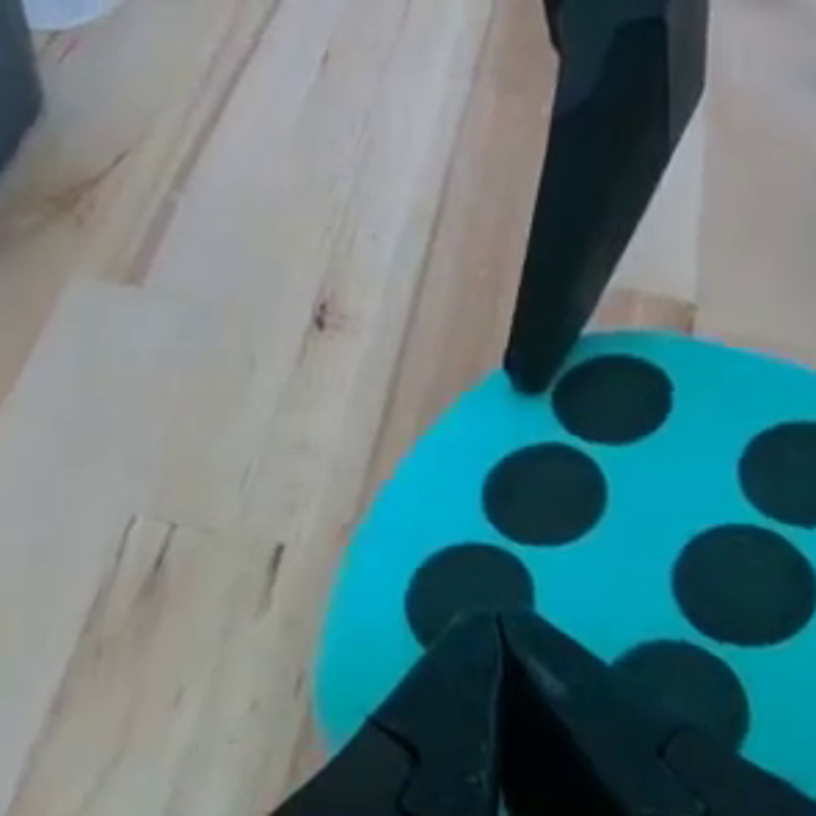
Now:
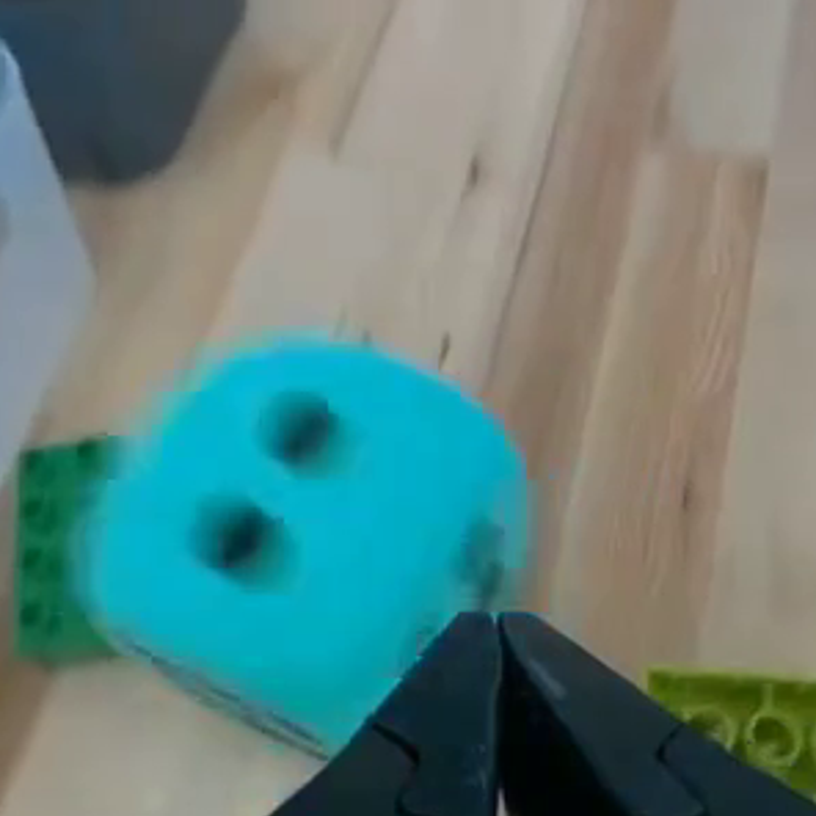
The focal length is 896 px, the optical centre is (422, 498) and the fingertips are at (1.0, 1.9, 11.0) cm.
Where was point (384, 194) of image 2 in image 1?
[200, 340]
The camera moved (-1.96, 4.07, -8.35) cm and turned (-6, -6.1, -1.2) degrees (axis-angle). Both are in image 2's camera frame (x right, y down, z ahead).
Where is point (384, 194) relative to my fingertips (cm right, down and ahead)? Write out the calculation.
In image 1: (200, 340)
Lens distortion: small
Corrected for the turn = (200, 340) rotated by (6, 6.1, 1.2) degrees = (299, 242)
Disparity in x = 299 - 384 = -85 px
Pixels from centre = 299 - 422 = -123 px
Depth = (focal length × move right - pixels from centre × move ahead) / disparity = (896 × (-1.96) - (-123) × (-8.35)) / (-85) = (-1756.16 - 1027.05) / (-85) = -2783.21 / (-85) = 32.7 cm
Right of the camera = (x - centre x) × depth / focal length = (384 - 422) × 32.7 / 896 = -1.4 cm
Down from the camera = (y - centre y) × depth / focal length = (194 - 498) × 32.7 / 896 = -11.1 cm
From the fingertips = (right, down, depth) - fingertips = (-1.4, -11.1, 32.7) - (1.0, 1.9, 11.0) = (-2.4, -13.0, 21.7) cm
Between the fingers? no
